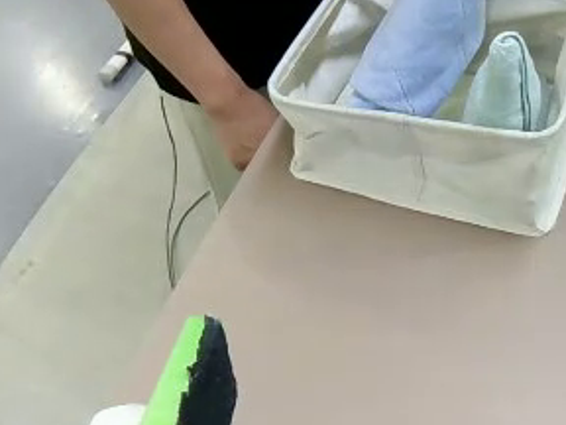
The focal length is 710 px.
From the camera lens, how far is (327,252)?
0.687 metres

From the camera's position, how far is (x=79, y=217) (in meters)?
1.981

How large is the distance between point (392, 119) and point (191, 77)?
30.5 cm

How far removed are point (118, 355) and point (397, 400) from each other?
4.014 ft

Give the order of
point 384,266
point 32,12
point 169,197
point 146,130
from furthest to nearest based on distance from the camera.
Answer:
point 32,12, point 146,130, point 169,197, point 384,266

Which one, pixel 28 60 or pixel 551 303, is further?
pixel 28 60

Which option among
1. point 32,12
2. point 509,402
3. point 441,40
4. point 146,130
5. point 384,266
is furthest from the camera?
point 32,12

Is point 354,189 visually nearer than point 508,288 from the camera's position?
No

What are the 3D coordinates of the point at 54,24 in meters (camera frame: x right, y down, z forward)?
(-0.900, -0.694, 2.594)

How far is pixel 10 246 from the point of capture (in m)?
1.965

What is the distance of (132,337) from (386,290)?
118.1 cm

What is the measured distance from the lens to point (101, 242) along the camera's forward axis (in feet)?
6.269

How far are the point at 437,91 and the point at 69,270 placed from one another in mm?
1451

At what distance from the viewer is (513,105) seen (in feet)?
1.842

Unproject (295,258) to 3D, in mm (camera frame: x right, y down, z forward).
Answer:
(12, 45, 690)

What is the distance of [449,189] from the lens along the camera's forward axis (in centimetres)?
65.7

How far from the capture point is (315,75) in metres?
0.783

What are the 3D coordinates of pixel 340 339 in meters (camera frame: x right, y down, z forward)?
(0.050, 0.114, 0.631)

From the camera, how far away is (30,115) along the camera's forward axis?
90.39 inches

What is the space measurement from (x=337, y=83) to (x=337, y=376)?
347mm

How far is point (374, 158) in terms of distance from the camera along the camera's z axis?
673mm

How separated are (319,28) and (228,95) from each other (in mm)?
160
